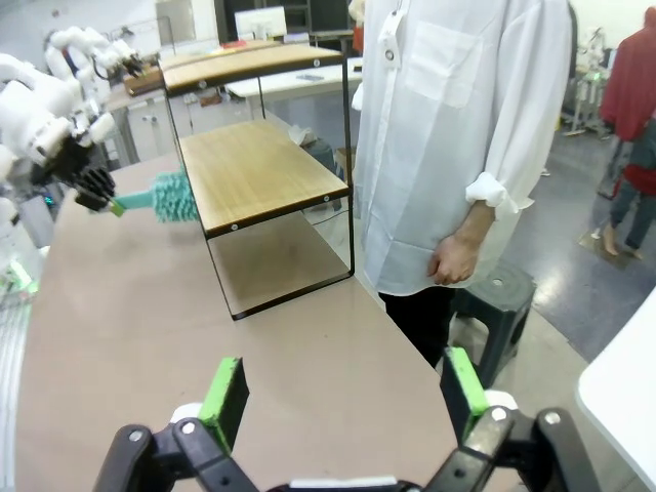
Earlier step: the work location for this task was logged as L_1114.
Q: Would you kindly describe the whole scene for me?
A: A wooden rack with a dark frame stands on a light brown table, with a gripper's green-tipped fingers in the foreground. White robot arms are on the left, one of them near a teal duster, and a person in a loose white shirt stands beside the table. The background looks like a workshop or lab with desks and equipment.
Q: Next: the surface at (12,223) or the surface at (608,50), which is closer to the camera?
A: The surface at (12,223)
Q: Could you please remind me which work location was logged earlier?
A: L_1114
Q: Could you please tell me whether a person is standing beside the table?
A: Yes, there is.
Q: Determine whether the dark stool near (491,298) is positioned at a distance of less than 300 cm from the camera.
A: Yep
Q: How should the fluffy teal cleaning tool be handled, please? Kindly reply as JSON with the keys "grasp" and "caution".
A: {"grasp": "hold it by the handle", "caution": "avoid crushing the soft fibres"}
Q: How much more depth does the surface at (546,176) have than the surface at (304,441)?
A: 224.8 cm
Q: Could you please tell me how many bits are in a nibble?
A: Four bits
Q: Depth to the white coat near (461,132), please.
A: 52.2 cm
